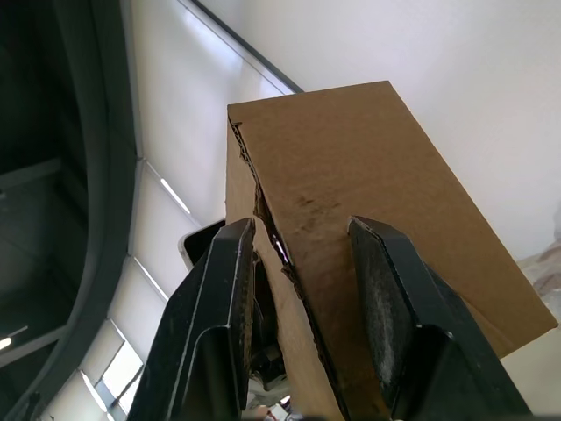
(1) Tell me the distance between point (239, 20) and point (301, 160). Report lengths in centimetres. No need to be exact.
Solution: Around 97cm
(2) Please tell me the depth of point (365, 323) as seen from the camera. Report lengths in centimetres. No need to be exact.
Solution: Around 8cm
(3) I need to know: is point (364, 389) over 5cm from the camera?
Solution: Yes
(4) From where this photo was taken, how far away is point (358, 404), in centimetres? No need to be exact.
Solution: Around 8cm
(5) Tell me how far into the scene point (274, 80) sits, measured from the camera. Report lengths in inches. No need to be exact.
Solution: Around 37in
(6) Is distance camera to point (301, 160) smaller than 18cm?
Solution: Yes
